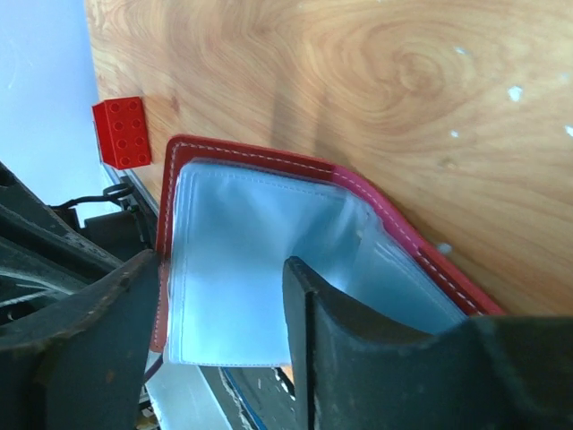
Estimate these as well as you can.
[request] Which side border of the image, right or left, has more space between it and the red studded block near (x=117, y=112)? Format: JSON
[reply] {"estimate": "right"}
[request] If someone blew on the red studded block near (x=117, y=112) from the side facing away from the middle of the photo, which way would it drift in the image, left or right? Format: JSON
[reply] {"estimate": "right"}
